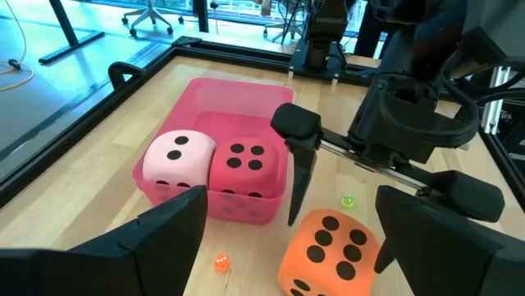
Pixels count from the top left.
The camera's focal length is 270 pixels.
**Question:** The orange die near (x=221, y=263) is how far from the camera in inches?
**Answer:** About 11.9 inches.

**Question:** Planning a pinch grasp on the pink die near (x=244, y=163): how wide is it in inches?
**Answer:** About 3.1 inches.

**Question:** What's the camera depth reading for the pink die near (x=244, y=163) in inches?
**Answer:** Roughly 12.4 inches from the viewpoint.

